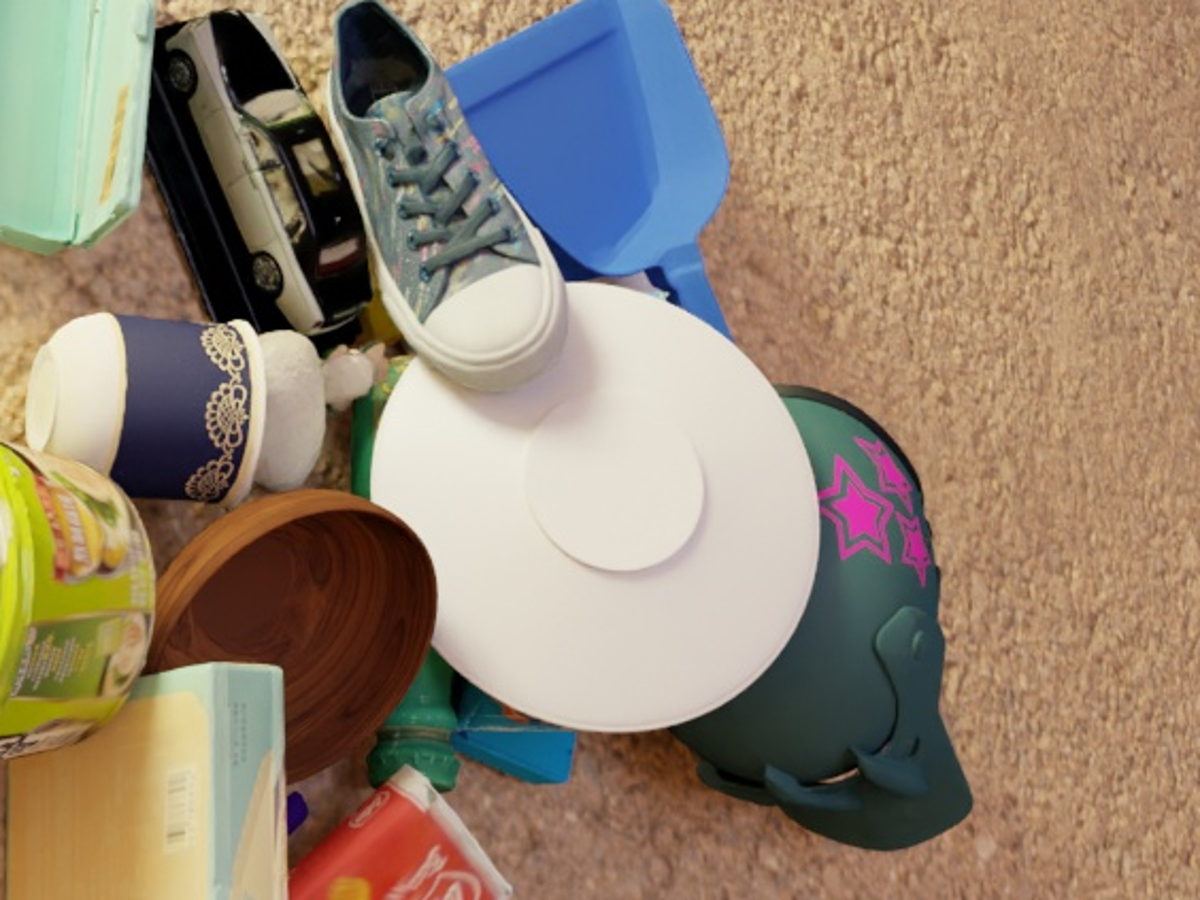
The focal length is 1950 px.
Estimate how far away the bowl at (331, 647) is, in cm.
89.3
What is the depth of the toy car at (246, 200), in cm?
98.7
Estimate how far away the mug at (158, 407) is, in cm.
88.6
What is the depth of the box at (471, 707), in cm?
102.9
